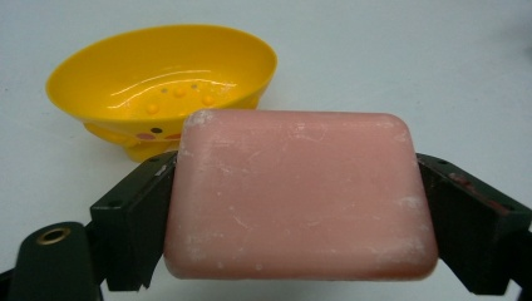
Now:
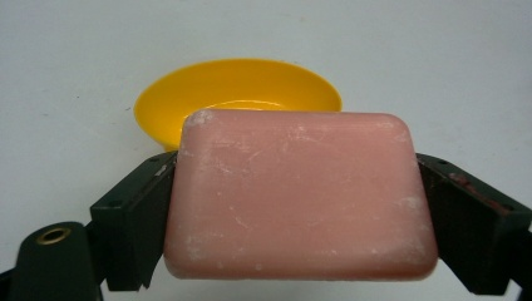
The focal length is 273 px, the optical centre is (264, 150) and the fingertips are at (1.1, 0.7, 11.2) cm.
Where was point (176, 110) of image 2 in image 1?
[102, 89]
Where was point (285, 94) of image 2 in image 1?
[224, 63]
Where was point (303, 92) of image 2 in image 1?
[241, 58]
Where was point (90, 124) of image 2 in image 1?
[21, 117]
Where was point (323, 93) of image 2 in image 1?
[263, 58]
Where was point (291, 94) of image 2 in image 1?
[231, 62]
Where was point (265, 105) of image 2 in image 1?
[200, 76]
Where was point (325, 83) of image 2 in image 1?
[266, 47]
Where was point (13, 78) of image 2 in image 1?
out of view
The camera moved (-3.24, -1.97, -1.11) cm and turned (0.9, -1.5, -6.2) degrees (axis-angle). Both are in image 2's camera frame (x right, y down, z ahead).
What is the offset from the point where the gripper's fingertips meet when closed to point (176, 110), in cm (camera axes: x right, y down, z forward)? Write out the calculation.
Match in image 1: (102, 89)
Lens distortion: small
With the camera's turn undone = (102, 89) rotated by (-0.9, 1.5, 6.2) degrees = (119, 78)
Disparity in x = 119 - 176 = -57 px
Pixels from centre = 119 - 264 = -145 px
Depth = (focal length * move right - pixels from centre * move ahead) / disparity = (273 * (-3.24) - (-145) * (-1.11)) / (-57) = (-884.52 - 160.95) / (-57) = -1045.47 / (-57) = 18.3 cm
Right of the camera = (x - centre x) * depth / focal length = (176 - 264) * 18.3 / 273 = -5.9 cm
Down from the camera = (y - centre y) * depth / focal length = (110 - 150) * 18.3 / 273 = -2.7 cm
Offset = (right, down, depth) - fingertips = (-5.9, -2.7, 18.3) - (1.1, 0.7, 11.2) = (-7.0, -3.4, 7.1) cm
If I closed now, would that point be between the fingertips? no
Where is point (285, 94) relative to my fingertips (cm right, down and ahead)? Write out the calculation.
Match in image 1: (224, 63)
Lens distortion: small
With the camera's turn undone = (224, 63) rotated by (-0.9, 1.5, 6.2) degrees = (241, 65)
Disparity in x = 241 - 285 = -44 px
Pixels from centre = 241 - 264 = -23 px
Depth = (focal length * move right - pixels from centre * move ahead) / disparity = (273 * (-3.24) - (-23) * (-1.11)) / (-44) = (-884.52 - 25.53) / (-44) = -910.05 / (-44) = 20.7 cm
Right of the camera = (x - centre x) * depth / focal length = (285 - 264) * 20.7 / 273 = 1.6 cm
Down from the camera = (y - centre y) * depth / focal length = (94 - 150) * 20.7 / 273 = -4.2 cm
Offset = (right, down, depth) - fingertips = (1.6, -4.2, 20.7) - (1.1, 0.7, 11.2) = (0.5, -4.9, 9.5) cm
If I closed now, would that point be between the fingertips? no
